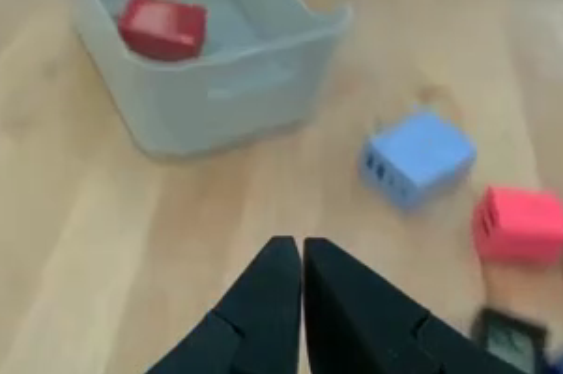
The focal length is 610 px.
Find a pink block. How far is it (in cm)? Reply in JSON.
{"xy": [522, 221], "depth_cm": 32.8}
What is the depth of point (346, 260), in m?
0.094
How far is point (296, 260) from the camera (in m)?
0.094
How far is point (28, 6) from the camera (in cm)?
46.9
